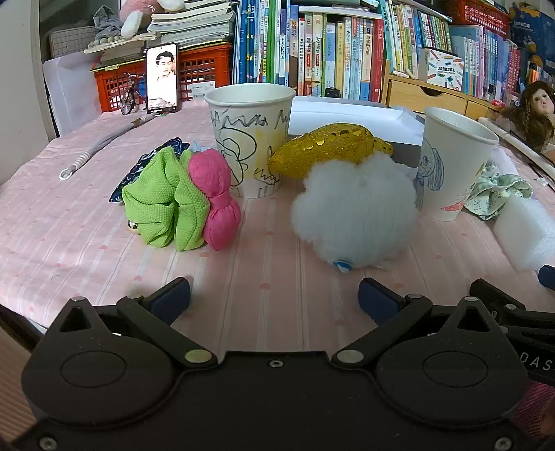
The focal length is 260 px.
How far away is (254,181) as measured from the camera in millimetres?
221

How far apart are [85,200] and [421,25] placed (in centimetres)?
81.5

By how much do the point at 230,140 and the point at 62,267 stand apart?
0.571ft

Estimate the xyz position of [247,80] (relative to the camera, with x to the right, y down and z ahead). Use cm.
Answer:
(-6.8, -32.7, 55.3)

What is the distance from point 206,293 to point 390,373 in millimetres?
121

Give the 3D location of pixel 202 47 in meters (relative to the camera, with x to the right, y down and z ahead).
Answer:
(-0.161, -0.377, 0.465)

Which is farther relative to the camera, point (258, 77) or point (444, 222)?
point (258, 77)

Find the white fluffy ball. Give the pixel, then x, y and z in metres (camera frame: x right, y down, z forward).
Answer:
[353, 212], at (0.045, -0.004, 0.146)

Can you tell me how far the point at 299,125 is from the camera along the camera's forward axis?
39.0 centimetres

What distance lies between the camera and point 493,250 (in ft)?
0.562

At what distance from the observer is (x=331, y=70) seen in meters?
0.564

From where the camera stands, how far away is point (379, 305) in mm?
112

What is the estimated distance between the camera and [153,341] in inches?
2.51

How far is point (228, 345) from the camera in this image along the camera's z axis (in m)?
0.122

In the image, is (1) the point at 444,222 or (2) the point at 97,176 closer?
(1) the point at 444,222

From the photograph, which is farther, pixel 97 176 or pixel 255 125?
pixel 97 176

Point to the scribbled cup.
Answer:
(249,138)

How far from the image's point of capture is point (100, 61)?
1.566 feet

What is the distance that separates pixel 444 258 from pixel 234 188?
7.39 inches
